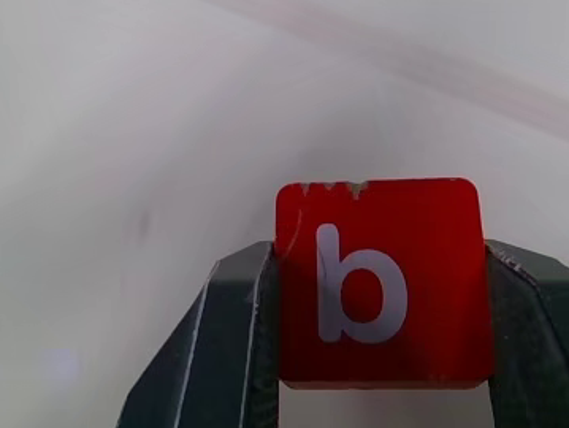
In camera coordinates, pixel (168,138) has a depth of 5.1 inches.
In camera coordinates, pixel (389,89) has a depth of 5.3 inches.
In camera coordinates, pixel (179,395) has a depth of 2.6 inches.
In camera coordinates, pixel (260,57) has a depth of 5.6 inches.
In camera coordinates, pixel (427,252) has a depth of 3.7 inches.
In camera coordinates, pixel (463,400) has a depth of 3.9 inches.
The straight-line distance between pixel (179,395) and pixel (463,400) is 2.1 inches.
